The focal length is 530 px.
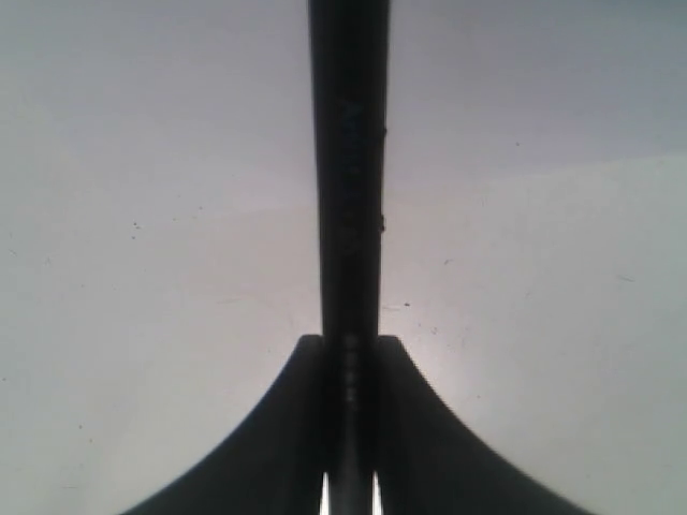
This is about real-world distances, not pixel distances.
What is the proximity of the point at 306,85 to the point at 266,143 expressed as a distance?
2.2cm

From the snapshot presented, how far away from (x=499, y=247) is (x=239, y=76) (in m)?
0.085

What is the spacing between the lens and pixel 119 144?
0.163 meters

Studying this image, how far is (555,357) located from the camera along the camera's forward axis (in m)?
0.174

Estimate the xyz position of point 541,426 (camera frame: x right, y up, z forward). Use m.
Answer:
(0.074, -0.072, 0.199)

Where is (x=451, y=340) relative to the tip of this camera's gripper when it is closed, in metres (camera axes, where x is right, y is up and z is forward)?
(0.036, -0.005, 0.061)

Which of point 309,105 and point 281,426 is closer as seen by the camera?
point 281,426

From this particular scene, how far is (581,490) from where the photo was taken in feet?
0.722

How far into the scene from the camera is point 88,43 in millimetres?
145

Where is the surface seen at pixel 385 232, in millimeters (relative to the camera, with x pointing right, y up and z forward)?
(13, 0, 158)

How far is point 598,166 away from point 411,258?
0.057 metres

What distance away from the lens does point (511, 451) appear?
8.43 inches

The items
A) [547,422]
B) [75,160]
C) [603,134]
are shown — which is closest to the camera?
[603,134]

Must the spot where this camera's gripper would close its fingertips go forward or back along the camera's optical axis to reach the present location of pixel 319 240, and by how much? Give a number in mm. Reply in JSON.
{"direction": "forward", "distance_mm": 47}

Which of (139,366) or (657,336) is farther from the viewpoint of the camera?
(139,366)

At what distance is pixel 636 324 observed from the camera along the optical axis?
15.7 centimetres

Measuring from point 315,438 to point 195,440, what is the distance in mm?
231

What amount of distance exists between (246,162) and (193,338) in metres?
0.096

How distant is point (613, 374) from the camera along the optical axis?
0.172m

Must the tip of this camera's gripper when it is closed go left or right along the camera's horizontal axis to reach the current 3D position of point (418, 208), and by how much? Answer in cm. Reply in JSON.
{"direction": "right", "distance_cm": 2.0}

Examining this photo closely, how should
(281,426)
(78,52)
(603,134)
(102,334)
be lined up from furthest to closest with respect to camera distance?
1. (102,334)
2. (78,52)
3. (603,134)
4. (281,426)

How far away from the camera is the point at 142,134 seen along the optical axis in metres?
0.159

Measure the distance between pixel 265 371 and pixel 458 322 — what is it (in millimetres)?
89

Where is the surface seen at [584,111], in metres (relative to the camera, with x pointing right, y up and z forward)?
(0.055, 0.028, 0.121)

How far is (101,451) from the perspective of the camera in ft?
1.050

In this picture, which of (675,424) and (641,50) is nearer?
(641,50)

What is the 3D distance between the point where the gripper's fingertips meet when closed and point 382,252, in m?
0.052
